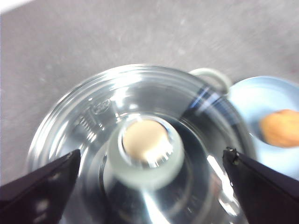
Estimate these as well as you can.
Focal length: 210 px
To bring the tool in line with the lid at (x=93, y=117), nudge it left.
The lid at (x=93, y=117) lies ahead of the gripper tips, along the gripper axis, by 0.14 metres.
